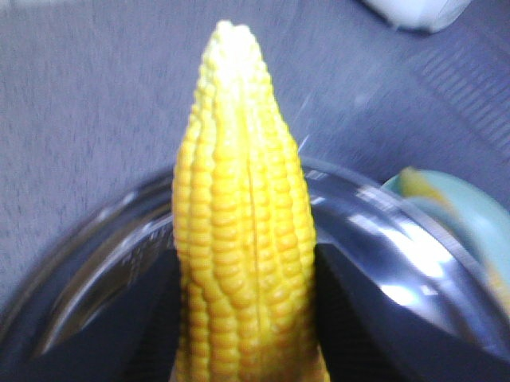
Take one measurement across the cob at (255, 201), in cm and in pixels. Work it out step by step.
Actual span ≈ 3.8 cm
Endpoints: (172, 203), (308, 200)
Apparent span = √((308 − 172)² + (203 − 200)²) = 136 px
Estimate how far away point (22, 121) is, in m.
0.310
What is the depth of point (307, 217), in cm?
10.9
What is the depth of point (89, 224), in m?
0.175
